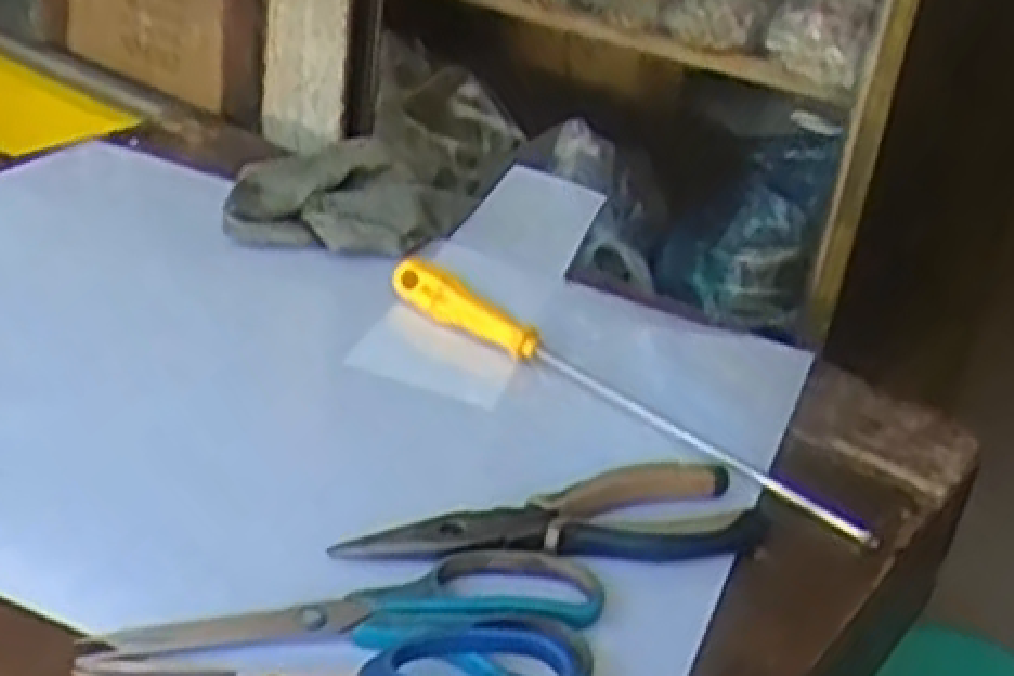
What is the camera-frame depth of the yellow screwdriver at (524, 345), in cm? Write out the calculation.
Opposite edges: (398, 263), (868, 545)
True span across the view ≈ 28.8 cm
Span in pixels = √((868 − 398)² + (545 − 263)²) = 548 px
Focal length ≈ 1270 px
Distance = focal length × true span ÷ span in pixels = 1270 × 28.8 ÷ 548 = 66.7 cm
